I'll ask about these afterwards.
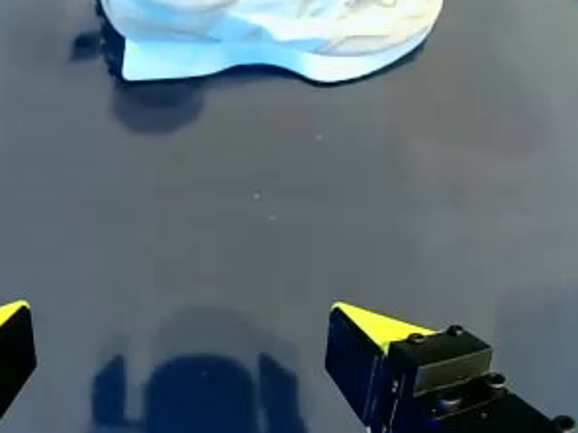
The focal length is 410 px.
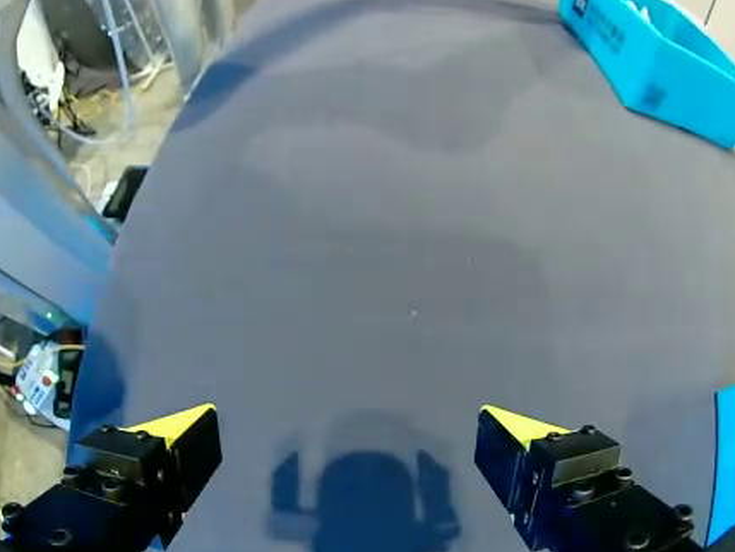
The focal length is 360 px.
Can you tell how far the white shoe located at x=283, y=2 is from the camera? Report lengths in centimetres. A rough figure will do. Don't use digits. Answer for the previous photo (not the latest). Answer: Twenty-four centimetres
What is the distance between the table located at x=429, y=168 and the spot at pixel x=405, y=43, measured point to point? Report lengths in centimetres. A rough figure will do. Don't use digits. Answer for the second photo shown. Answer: Twenty-six centimetres
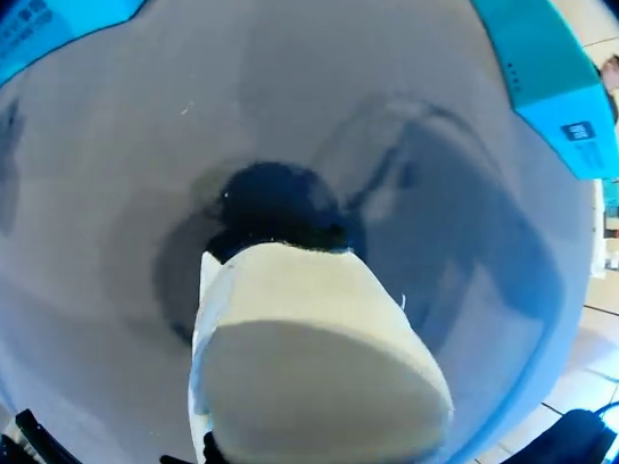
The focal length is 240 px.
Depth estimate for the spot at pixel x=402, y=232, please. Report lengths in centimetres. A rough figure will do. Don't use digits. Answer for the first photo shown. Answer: Twenty-nine centimetres
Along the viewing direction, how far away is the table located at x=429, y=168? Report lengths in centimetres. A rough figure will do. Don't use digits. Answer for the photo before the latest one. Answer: Thirty-four centimetres
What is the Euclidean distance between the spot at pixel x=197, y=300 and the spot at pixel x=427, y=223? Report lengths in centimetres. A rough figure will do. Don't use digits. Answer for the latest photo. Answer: Sixteen centimetres
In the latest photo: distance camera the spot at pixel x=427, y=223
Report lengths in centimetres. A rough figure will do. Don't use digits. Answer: Sixteen centimetres
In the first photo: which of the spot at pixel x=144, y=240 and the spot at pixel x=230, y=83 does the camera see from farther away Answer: The spot at pixel x=230, y=83
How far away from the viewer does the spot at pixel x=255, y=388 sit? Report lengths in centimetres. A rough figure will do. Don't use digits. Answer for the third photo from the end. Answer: Twenty-five centimetres
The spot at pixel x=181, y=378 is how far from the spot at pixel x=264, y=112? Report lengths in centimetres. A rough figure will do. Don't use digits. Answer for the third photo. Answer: Eighteen centimetres
